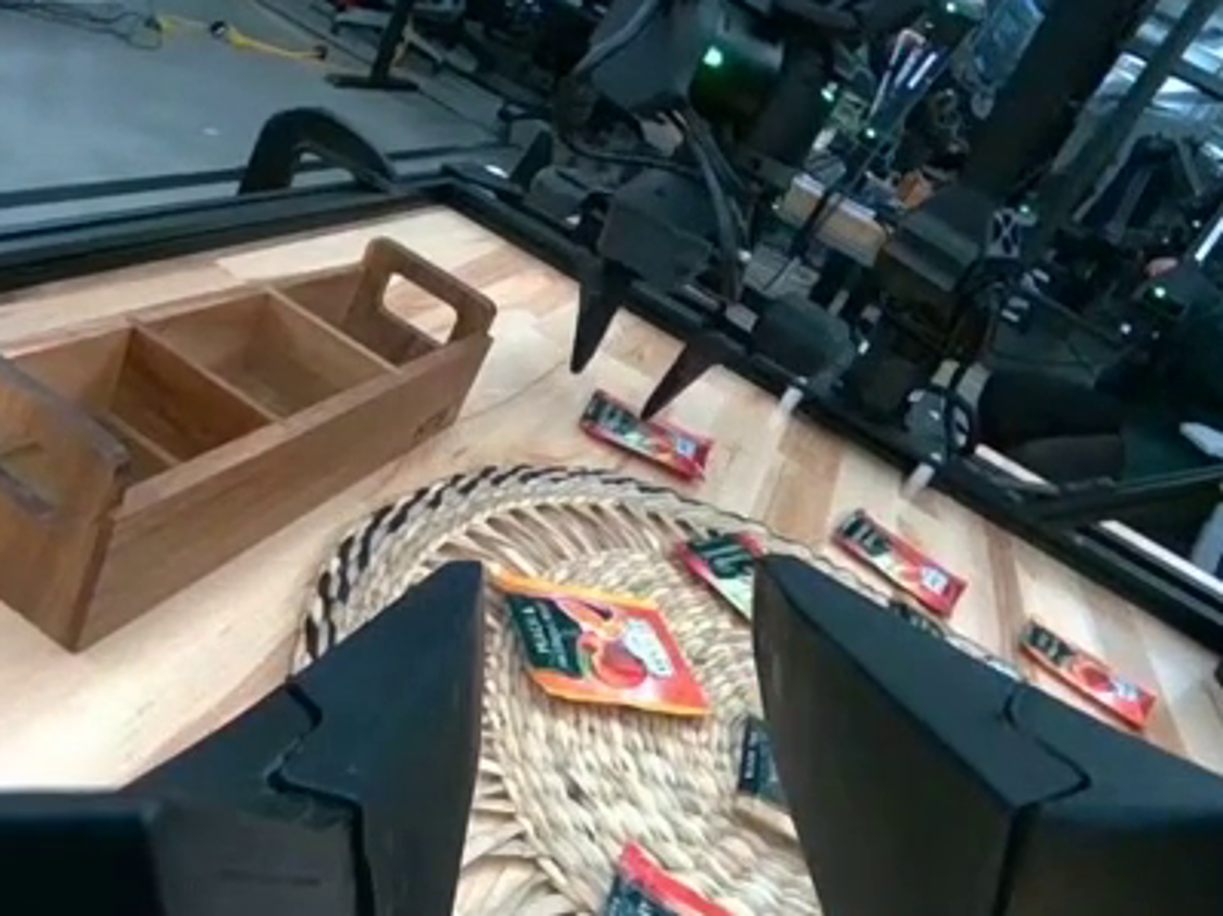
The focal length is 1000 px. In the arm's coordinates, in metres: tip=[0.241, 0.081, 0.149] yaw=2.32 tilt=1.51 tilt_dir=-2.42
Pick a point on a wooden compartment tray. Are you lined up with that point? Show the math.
Wooden compartment tray: pixel (105, 458)
Spot straight below the gripper: below the picture
Error right in the picture ≈ -0.091 m
Error up in the picture ≈ 0.138 m
Picture right, in the arm's axes = (cos(yaw), sin(yaw)) = (cos(2.32), sin(2.32)) = (-0.681, 0.732)
Picture up, in the arm's axes = (-sin(yaw), cos(yaw)) = (-0.732, -0.681)
Move = error right * picture right + error up * picture up = -0.091 * (-0.681, 0.732) + 0.138 * (-0.732, -0.681) = (-0.039, -0.161) m
New position = tip + move = (0.241, 0.081) + (-0.039, -0.161) = (0.202, -0.080) m
Length of the move = sqrt((-0.039)^2 + (-0.161)^2) = 0.166 m
Lined up (within 0.02 m)? 0.166 >= 0.02, so no
